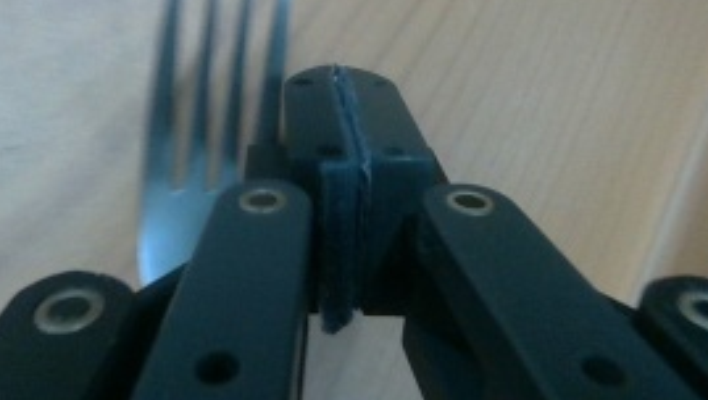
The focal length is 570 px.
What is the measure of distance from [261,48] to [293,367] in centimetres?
6.8

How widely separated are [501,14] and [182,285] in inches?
3.76

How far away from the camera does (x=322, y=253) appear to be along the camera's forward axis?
87 mm

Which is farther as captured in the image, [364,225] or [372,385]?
[372,385]

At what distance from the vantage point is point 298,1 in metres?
0.109

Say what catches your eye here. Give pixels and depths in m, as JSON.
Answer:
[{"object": "silver metal fork", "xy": [177, 219], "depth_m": 0.100}]

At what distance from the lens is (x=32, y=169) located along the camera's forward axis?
91 mm

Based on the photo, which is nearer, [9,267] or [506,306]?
[506,306]

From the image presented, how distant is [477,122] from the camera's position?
4.86 inches

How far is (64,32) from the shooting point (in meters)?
0.093

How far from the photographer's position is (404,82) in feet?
0.384

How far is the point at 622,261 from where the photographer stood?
137 mm

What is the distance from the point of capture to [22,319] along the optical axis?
5.9cm

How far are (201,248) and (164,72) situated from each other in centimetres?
4.5

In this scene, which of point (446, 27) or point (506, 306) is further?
point (446, 27)

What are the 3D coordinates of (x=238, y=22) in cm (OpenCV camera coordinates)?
(-2.2, -3.3, 10.4)

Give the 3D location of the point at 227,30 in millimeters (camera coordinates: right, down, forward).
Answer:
(-24, -32, 104)

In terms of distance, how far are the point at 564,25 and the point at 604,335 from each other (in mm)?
91
